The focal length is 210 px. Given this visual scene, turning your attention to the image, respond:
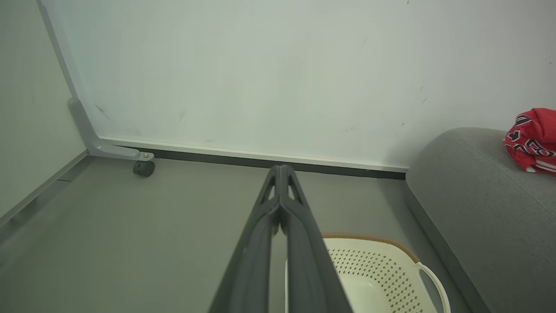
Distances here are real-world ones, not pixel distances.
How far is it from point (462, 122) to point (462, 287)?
0.546m

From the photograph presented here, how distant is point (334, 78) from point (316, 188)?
0.382 metres

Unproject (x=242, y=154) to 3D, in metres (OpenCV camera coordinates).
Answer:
(-0.135, -0.044, 0.772)

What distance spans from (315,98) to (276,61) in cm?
16.4

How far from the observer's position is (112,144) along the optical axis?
720 mm

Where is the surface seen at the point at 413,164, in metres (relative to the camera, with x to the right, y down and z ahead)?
(0.441, -0.005, 0.682)

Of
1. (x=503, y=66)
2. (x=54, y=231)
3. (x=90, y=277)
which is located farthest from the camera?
(x=503, y=66)

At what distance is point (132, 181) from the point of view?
681mm

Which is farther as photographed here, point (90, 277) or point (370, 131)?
point (370, 131)

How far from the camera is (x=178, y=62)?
589 mm

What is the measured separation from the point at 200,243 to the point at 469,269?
0.665m

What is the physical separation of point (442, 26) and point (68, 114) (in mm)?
1073

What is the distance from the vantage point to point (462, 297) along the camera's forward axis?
0.518m

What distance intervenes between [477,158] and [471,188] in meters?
0.078

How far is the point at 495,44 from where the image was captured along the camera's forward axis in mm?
570

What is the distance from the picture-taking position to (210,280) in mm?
492

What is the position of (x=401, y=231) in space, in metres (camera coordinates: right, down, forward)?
(0.400, 0.213, 0.678)

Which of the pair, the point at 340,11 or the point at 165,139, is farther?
the point at 165,139

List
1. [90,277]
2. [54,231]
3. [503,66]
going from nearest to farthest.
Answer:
[90,277], [54,231], [503,66]

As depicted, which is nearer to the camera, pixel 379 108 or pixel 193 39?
pixel 193 39

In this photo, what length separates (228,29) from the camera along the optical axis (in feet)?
1.786

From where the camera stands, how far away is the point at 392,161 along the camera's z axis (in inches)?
32.43

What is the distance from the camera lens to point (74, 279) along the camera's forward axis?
44.0cm
